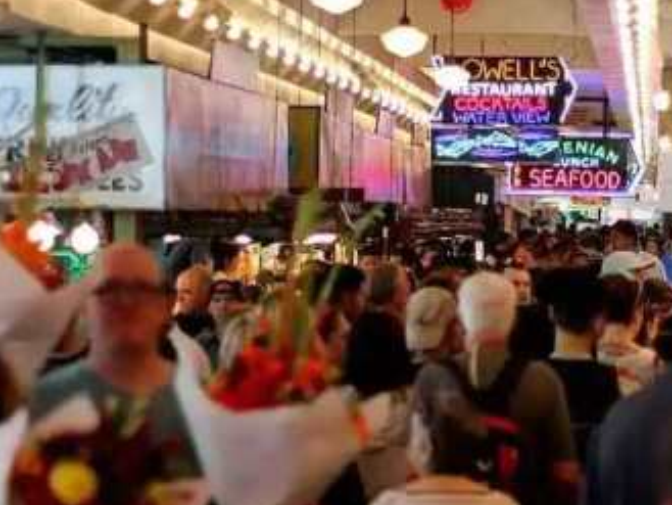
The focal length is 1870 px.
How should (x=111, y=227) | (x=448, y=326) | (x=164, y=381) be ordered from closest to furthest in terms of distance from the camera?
(x=164, y=381), (x=448, y=326), (x=111, y=227)

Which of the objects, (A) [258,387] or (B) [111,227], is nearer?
(A) [258,387]

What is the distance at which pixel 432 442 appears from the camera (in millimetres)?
4885

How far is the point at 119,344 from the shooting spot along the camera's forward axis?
14.2 ft

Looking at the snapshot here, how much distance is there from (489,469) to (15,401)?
196cm

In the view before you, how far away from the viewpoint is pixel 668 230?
26.7 meters

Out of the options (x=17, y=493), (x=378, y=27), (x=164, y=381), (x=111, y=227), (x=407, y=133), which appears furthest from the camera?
(x=407, y=133)

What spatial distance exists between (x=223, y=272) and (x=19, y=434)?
10.7 m

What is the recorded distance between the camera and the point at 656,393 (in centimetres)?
451

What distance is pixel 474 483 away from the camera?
499 centimetres

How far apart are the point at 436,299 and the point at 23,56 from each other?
852 cm

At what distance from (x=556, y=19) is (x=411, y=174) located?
8.84 ft

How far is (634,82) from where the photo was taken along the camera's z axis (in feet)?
74.8

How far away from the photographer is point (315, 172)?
14.8 metres

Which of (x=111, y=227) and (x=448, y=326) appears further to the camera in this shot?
(x=111, y=227)

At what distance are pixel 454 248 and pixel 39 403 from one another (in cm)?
1550

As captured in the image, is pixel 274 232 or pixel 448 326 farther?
pixel 274 232

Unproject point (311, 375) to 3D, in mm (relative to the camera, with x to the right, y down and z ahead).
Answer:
(-50, 249, 3804)

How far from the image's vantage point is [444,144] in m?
23.3

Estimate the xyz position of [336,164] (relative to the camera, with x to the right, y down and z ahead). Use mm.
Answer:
(1, -741, 15844)

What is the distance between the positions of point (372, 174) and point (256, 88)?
508cm

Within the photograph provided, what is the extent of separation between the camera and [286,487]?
3.71 meters

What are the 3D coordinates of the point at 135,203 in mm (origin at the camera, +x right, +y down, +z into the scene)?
(-1084, -265, 10241)
